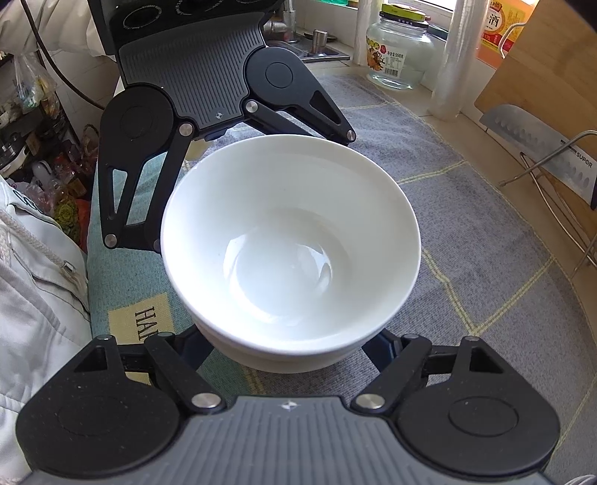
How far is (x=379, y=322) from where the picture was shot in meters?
0.085

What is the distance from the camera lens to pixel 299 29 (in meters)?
0.628

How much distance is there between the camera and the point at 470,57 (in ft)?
0.767

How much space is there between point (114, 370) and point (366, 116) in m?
0.354

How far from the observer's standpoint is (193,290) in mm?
93

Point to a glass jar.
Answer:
(399,56)

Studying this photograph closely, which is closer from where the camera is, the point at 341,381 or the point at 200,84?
the point at 200,84

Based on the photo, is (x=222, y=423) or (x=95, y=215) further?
(x=95, y=215)

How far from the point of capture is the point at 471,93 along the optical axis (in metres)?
0.314

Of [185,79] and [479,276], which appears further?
[479,276]

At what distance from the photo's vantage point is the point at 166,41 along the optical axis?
0.101 meters

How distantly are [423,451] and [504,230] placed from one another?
0.887 feet

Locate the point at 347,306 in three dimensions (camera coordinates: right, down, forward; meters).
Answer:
(0.025, 0.022, 0.119)

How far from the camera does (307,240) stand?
0.141m

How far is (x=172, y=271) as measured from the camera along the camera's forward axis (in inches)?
3.42

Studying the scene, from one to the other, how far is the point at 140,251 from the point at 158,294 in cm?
4.5

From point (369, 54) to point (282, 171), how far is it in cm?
39.1

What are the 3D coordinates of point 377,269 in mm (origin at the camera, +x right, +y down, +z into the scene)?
(38, 6, 115)
